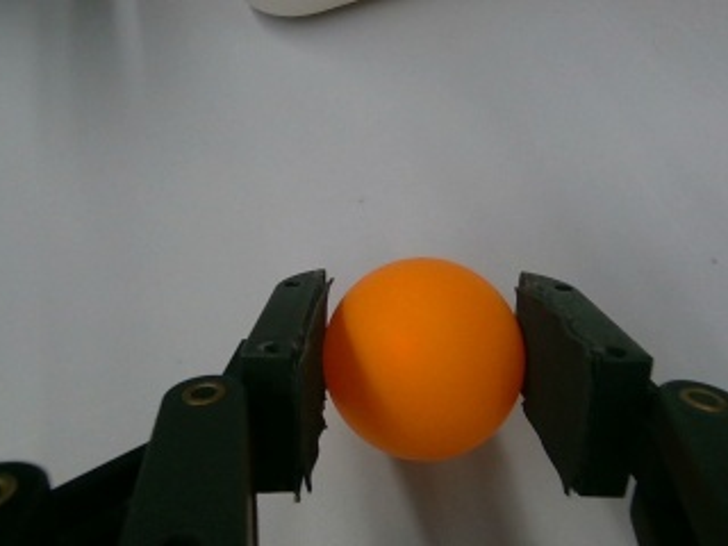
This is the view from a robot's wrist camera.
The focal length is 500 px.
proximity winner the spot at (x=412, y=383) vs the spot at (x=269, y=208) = the spot at (x=412, y=383)
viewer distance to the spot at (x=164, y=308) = 155 mm
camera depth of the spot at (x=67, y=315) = 158 mm
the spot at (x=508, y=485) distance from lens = 120 mm
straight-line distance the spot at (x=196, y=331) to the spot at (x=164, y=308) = 14 mm
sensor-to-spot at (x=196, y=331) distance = 150 mm
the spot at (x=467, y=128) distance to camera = 171 mm
